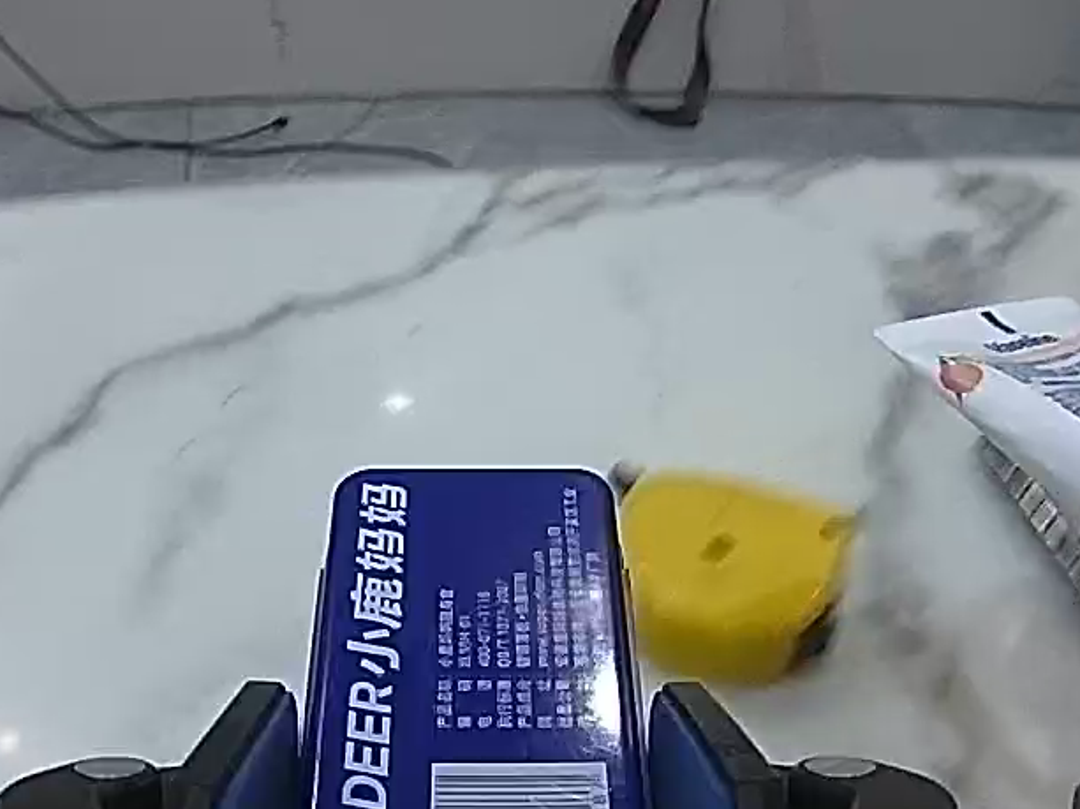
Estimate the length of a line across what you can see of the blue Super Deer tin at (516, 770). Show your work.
Actual size ≈ 3.5 cm
Endpoints: (307, 770), (642, 770)
Size in pixels = 642 - 307 = 335 px
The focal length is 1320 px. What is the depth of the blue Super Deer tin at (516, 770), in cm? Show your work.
Depth = focal length × actual size / size in pixels = 1320 × 3.5 / 335 = 13.8 cm
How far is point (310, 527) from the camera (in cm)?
30.6
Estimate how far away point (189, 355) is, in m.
0.353
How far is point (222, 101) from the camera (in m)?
1.305
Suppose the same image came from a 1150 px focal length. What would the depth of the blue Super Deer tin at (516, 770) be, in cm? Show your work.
Depth = focal length × actual size / size in pixels = 1150 × 3.5 / 335 = 12.0 cm
